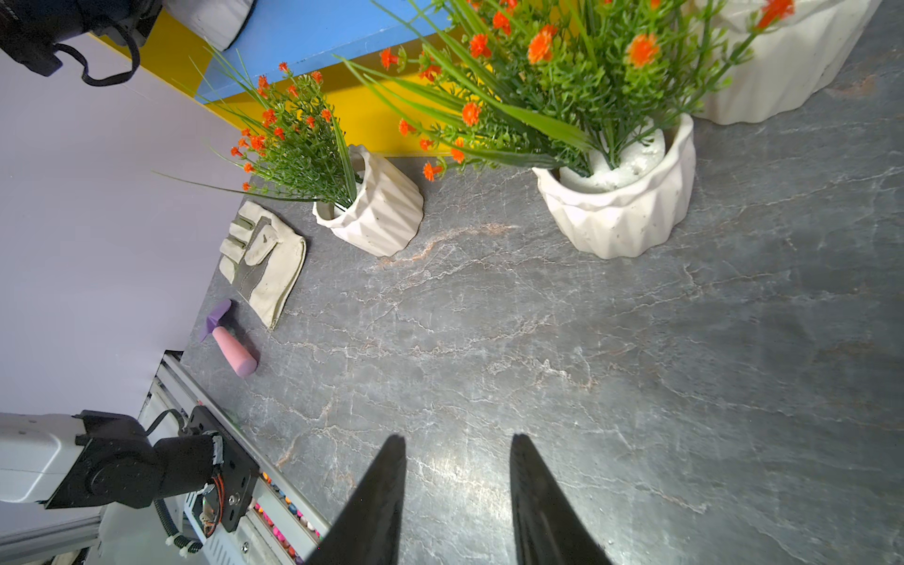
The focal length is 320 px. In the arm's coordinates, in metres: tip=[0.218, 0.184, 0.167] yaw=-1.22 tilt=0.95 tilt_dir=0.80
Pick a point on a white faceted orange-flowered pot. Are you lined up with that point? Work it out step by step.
White faceted orange-flowered pot: at (802, 52)
Where the gripper would land if lowered vertically: (572, 425)
Error right in the picture ≈ 0.150 m
Error up in the picture ≈ 0.176 m
Picture right, in the arm's axes = (cos(yaw), sin(yaw)) = (cos(-1.22), sin(-1.22)) = (0.344, -0.939)
Picture up, in the arm's axes = (-sin(yaw), cos(yaw)) = (0.939, 0.344)
Move = error right × picture right + error up × picture up = 0.150 × (0.344, -0.939) + 0.176 × (0.939, 0.344) = (0.217, -0.080) m
Target = tip + move = (0.218, 0.184) + (0.217, -0.080) = (0.435, 0.104) m
Distance to move = √(0.217² + (-0.080)²) = 0.231 m
Lined up (within 0.02 m)? 0.231 ≥ 0.02, so no
